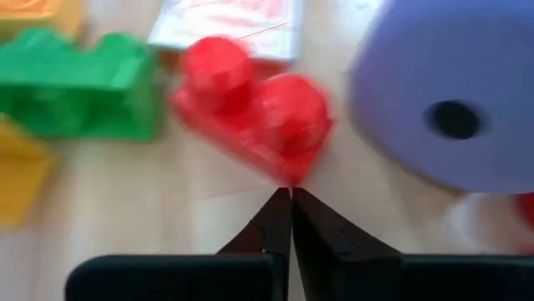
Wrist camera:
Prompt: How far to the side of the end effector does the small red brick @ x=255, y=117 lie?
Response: 0.015 m left

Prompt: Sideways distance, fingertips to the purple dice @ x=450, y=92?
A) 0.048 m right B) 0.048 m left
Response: A) 0.048 m right

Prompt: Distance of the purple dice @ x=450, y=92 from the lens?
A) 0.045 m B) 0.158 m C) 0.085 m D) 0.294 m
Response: C) 0.085 m

